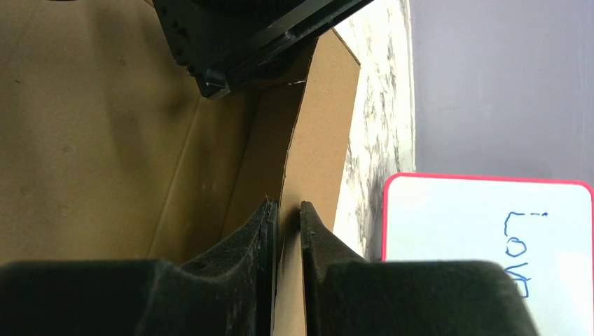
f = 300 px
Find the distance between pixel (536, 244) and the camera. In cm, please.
40.9 centimeters
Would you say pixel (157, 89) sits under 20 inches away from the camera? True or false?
True
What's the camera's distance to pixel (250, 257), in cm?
8.2 centimeters
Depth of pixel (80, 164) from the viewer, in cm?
14.1 centimeters
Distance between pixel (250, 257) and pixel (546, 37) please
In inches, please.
22.3 inches
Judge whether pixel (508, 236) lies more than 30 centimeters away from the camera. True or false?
True
